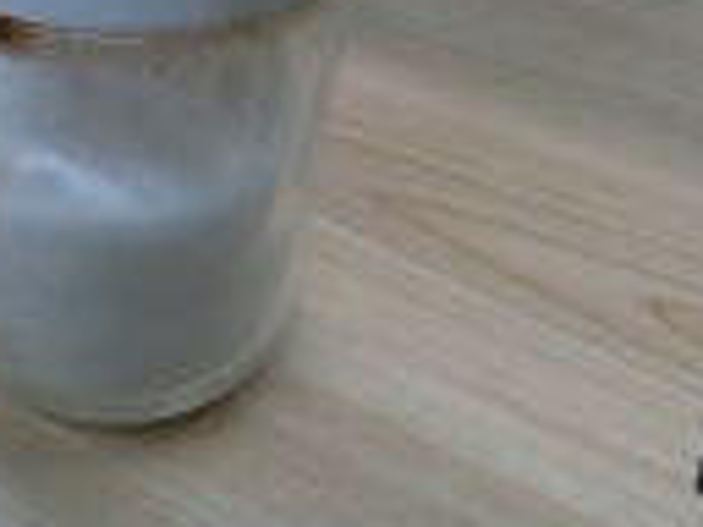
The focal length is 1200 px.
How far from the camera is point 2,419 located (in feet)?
0.848

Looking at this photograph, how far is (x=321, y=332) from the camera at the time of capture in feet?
0.962

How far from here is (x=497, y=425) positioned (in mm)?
284

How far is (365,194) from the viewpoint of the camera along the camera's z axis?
32.8 cm

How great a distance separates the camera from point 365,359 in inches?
11.43

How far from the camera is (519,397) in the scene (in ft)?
0.950

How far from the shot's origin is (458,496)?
26.9 centimetres
